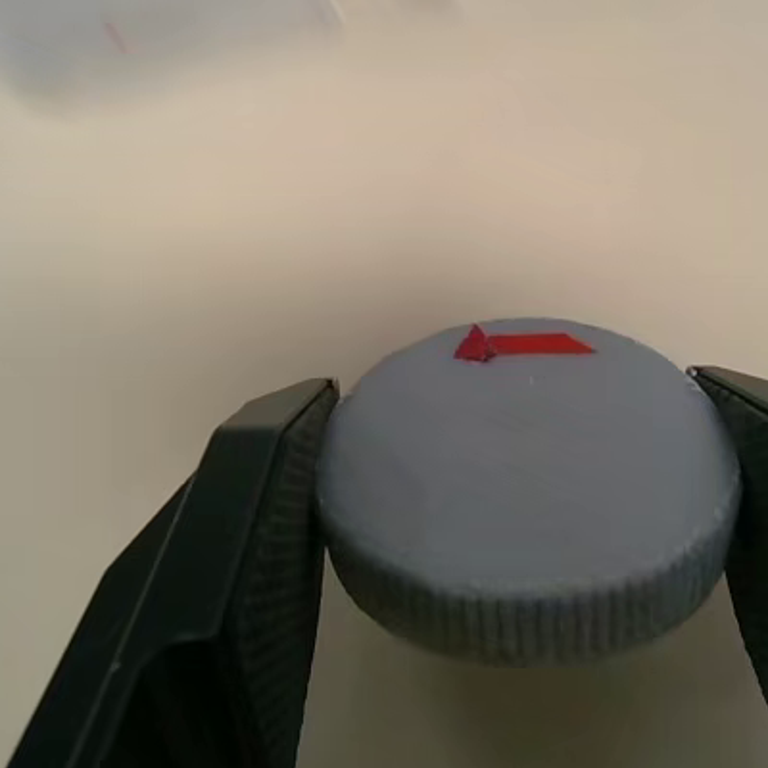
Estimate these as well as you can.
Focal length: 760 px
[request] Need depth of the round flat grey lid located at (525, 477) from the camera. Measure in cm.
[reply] The round flat grey lid located at (525, 477) sits about 7.7 cm away.
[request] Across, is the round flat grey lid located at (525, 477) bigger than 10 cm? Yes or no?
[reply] No.
